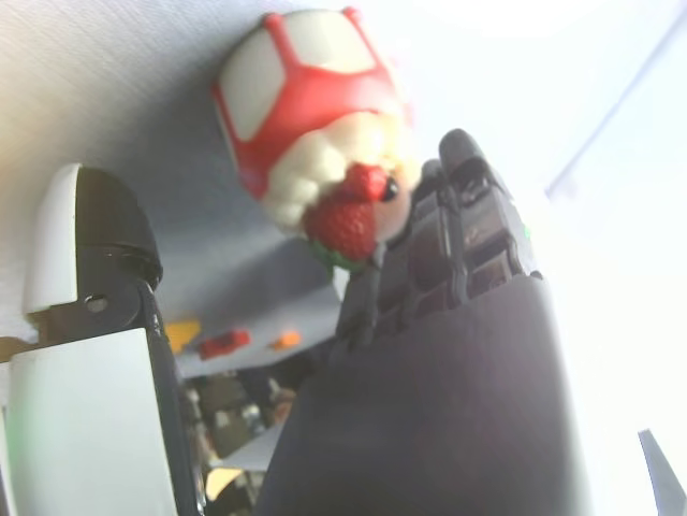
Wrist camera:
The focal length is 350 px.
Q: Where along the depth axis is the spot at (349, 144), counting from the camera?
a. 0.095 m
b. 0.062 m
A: a
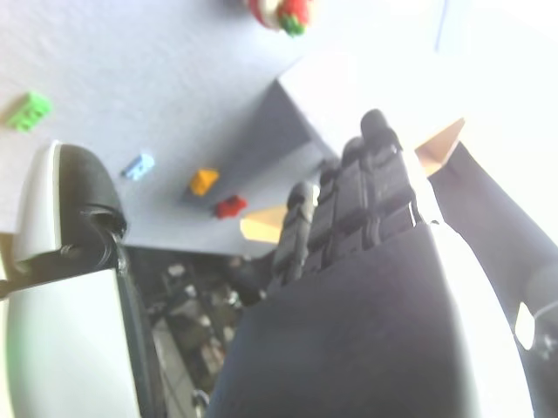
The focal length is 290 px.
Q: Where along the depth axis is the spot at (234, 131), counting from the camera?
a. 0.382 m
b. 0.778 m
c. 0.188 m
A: a
